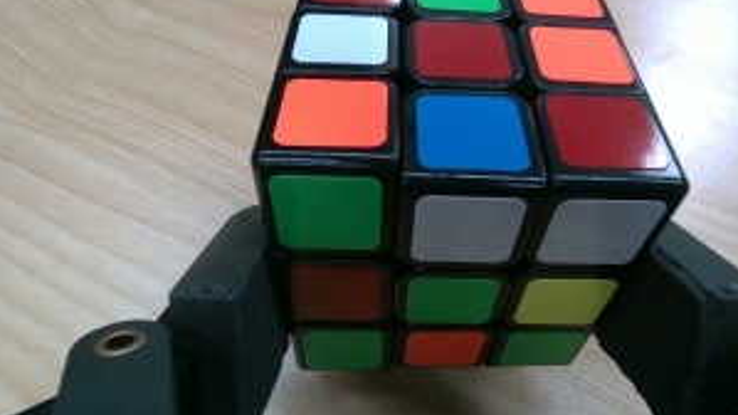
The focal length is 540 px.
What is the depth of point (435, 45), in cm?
8.0
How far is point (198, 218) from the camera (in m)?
0.144
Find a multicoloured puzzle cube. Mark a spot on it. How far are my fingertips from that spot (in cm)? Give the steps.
Where the fingertips would meet: pixel (440, 236), depth ≈ 11.2 cm
Multicoloured puzzle cube: pixel (470, 179), depth ≈ 6.5 cm
Ahead = object depth - fingertip depth = 6.5 - 11.2 = -4.7 cm
Right of the fingertips ≈ 0.0 cm
Down from the fingertips ≈ -1.0 cm
Distance = sqrt(ahead^2 + right^2 + down^2) = sqrt((-4.7)^2 + 0.0^2 + (-1.0)^2) = 4.8 cm
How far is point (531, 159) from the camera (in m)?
0.068
